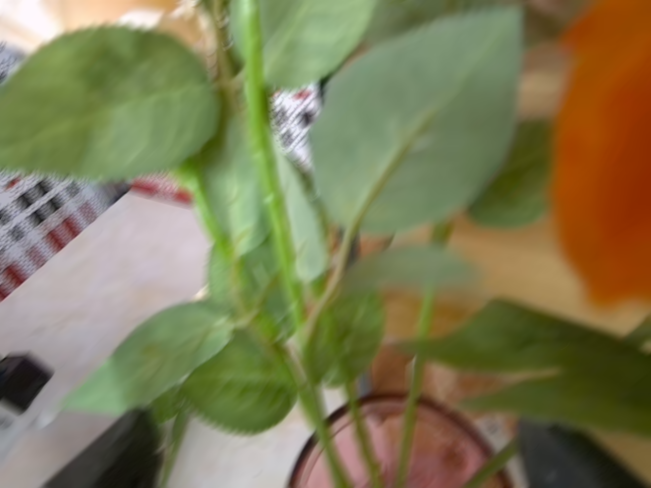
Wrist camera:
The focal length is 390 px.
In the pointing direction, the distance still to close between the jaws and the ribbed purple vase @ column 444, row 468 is 5.5 cm.
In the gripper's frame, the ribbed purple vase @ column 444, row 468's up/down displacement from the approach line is 9.9 cm down.
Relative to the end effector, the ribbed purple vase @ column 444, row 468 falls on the right.
